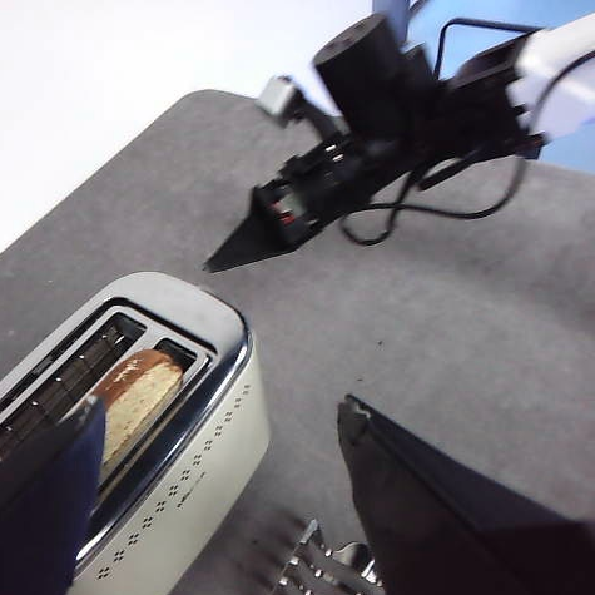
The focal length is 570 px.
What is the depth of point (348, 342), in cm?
63.9
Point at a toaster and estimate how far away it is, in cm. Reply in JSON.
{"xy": [191, 464], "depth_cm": 40.6}
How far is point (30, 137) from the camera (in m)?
0.794
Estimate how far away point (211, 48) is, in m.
1.046
